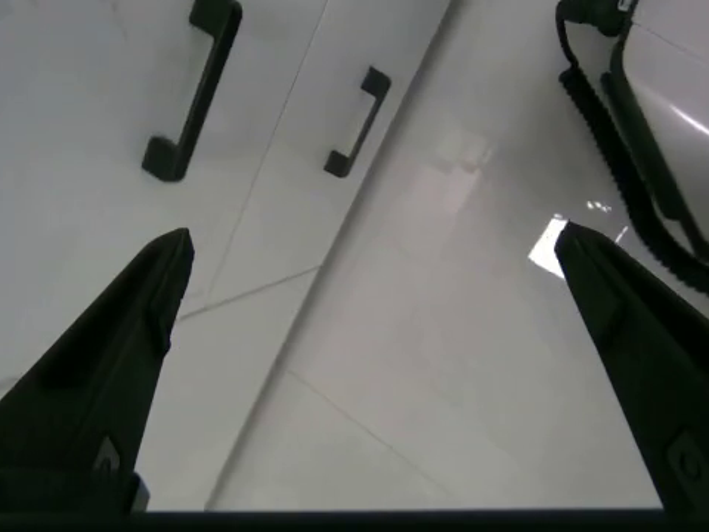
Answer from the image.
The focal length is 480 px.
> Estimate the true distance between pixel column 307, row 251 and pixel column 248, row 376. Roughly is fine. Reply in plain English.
Around 16 cm.
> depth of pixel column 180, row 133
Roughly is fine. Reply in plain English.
It's roughly 25 cm from the lens.
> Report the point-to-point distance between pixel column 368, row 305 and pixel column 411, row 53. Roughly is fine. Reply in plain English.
I'd say 37 cm.
